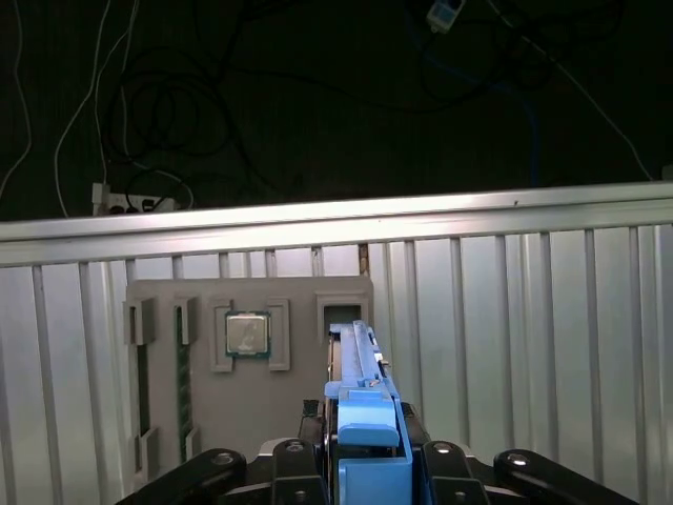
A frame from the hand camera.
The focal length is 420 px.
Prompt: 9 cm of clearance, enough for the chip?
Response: yes

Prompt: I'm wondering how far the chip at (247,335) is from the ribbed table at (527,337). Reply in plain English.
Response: Somewhere around 24.2 cm.

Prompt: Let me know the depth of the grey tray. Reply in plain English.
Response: I'd estimate 35.2 cm.

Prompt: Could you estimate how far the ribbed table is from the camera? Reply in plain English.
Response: 36.4 cm or so.

